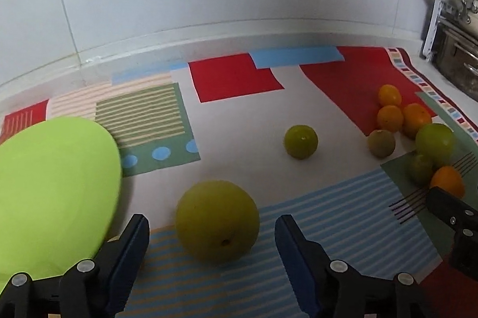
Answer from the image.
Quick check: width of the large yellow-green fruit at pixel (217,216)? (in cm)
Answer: roughly 4.7 centimeters
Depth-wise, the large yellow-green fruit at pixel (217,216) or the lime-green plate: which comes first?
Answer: Closer: the large yellow-green fruit
